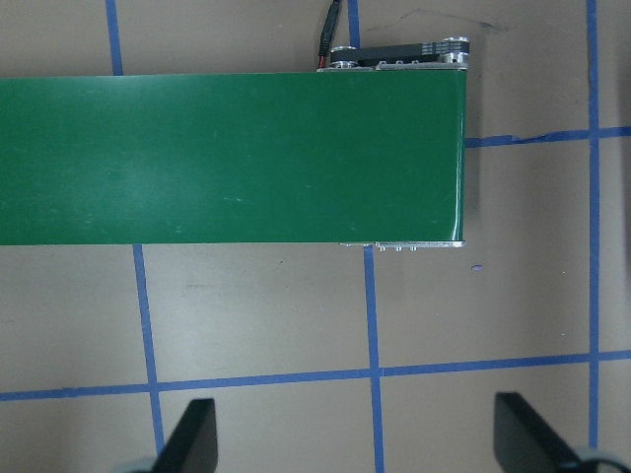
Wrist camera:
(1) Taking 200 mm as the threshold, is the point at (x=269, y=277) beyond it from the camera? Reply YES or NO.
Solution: YES
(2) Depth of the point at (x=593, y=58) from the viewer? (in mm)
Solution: 456 mm
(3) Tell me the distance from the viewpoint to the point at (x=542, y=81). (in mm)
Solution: 459 mm
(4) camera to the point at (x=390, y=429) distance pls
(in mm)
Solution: 507 mm
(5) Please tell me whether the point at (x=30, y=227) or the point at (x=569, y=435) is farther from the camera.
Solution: The point at (x=569, y=435)
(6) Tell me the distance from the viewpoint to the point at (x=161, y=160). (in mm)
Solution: 403 mm
